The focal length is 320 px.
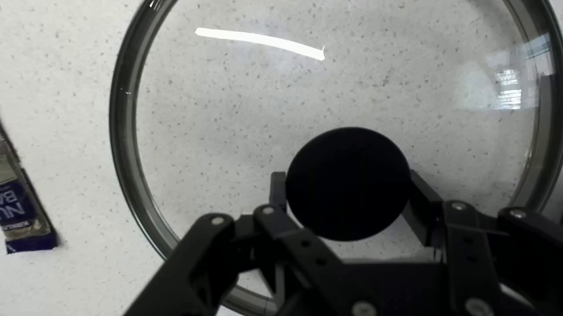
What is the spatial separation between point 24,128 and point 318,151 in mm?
280

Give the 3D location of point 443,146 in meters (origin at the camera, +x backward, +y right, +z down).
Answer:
(-0.244, 0.120, -0.006)

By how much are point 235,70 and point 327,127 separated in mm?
83

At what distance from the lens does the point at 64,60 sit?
0.844 ft

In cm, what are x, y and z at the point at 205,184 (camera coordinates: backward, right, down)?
(-28.0, -6.9, 2.6)

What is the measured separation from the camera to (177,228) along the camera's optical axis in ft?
0.984

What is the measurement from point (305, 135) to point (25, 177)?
26.6cm

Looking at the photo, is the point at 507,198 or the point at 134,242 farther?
the point at 134,242

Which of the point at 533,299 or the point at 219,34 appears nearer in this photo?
the point at 533,299

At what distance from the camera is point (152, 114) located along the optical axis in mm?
264

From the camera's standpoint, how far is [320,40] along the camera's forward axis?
0.229m

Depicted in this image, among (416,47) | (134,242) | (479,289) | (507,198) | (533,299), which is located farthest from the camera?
(134,242)

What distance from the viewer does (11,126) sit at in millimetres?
284

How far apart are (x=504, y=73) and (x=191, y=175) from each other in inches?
9.85

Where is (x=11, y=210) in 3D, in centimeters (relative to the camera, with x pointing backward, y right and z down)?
(-29.0, -24.7, 5.1)

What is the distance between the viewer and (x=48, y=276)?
34.2 centimetres

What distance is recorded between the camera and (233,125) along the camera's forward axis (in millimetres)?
258

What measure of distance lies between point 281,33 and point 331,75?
0.047 meters

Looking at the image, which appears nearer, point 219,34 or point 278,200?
point 278,200

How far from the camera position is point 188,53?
24.3 centimetres

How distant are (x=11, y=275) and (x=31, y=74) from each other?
0.231 metres

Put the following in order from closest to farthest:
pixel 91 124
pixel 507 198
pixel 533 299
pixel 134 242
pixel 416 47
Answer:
pixel 533 299 → pixel 416 47 → pixel 507 198 → pixel 91 124 → pixel 134 242

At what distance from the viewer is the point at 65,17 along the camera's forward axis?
0.245 m
